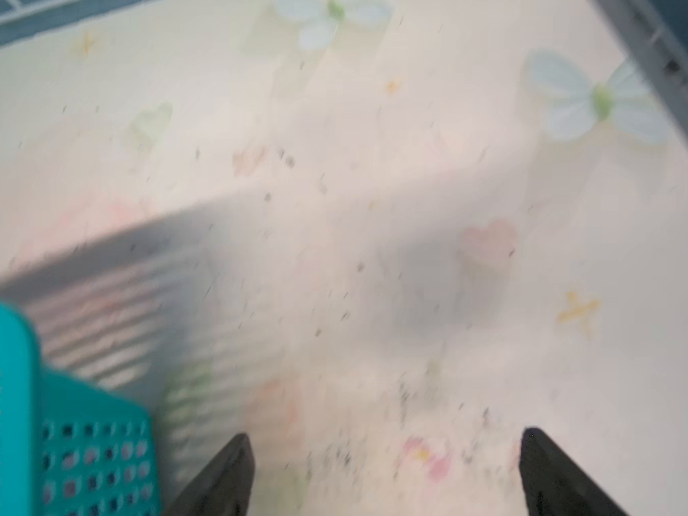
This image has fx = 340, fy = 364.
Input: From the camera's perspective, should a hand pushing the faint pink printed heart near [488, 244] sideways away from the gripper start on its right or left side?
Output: left
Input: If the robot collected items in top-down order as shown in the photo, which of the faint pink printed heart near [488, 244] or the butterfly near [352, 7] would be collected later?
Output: the faint pink printed heart
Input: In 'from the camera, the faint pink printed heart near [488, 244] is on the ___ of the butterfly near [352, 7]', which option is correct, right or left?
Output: right
